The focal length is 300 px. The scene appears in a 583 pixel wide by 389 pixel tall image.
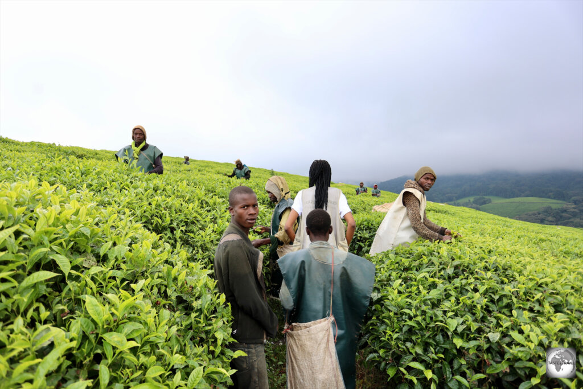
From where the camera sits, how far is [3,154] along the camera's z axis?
6.14m

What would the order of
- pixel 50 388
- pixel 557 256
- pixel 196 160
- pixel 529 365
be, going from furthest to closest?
pixel 196 160 → pixel 557 256 → pixel 529 365 → pixel 50 388

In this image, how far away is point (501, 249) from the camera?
4.25 m

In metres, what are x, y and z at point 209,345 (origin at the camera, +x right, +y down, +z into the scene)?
(-0.61, 1.12, 2.21)

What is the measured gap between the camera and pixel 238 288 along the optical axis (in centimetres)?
256

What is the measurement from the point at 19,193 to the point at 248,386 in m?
2.38

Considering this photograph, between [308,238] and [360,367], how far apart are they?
6.72ft

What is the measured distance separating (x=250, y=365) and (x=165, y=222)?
236 centimetres

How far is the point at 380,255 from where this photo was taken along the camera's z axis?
435 centimetres

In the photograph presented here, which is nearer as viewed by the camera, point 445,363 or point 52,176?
point 445,363

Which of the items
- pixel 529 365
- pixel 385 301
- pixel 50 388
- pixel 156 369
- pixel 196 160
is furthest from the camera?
pixel 196 160

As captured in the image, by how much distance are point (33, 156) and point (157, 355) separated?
670 centimetres

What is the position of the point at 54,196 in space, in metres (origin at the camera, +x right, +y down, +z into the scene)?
(-1.85, 0.02, 2.33)

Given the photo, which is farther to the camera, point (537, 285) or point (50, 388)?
point (537, 285)

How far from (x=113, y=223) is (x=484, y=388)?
11.5 ft

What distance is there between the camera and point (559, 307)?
112 inches

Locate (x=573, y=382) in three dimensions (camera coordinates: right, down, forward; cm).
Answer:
(197, 132, 209)

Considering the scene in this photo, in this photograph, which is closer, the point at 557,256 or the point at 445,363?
the point at 445,363

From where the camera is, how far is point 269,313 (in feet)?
8.92

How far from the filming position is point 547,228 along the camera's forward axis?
16703 millimetres

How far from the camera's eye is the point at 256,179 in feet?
47.4

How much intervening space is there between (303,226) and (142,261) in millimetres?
2461

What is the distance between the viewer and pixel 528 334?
254 cm
